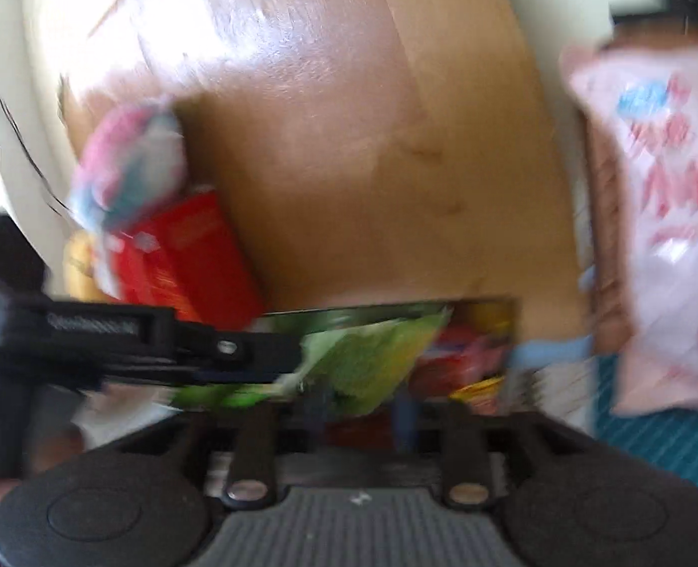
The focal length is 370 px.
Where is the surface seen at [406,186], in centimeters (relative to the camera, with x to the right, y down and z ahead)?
(5.0, -8.4, 31.7)

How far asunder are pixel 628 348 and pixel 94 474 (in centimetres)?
26.5

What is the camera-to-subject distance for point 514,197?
0.917 ft

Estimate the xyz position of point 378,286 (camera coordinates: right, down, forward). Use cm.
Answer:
(3.1, 0.3, 39.6)

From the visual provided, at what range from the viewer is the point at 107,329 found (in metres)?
0.109

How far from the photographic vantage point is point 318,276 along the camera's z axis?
0.419 metres

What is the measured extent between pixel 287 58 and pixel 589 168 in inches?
10.79

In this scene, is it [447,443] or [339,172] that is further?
[339,172]

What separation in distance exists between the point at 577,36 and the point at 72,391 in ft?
1.230

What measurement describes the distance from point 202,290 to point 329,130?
8.61 inches

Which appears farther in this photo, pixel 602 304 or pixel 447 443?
pixel 602 304

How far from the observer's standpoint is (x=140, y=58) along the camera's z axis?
0.386 meters

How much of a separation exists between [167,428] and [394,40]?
0.290 metres

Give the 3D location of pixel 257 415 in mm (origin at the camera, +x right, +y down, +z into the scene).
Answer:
(-22, 32, 85)

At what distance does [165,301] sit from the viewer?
398 millimetres

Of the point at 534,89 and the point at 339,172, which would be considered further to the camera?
the point at 339,172

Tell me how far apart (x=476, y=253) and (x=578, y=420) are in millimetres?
177

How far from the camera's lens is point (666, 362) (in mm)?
163

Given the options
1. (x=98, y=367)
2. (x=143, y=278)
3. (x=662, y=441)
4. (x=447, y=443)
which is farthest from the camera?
(x=143, y=278)

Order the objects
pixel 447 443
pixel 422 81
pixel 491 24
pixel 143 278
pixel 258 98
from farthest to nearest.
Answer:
pixel 143 278 → pixel 258 98 → pixel 422 81 → pixel 491 24 → pixel 447 443

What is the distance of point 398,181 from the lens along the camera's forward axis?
0.317 metres

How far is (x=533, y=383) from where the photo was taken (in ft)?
0.805

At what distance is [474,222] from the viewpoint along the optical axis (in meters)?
0.309
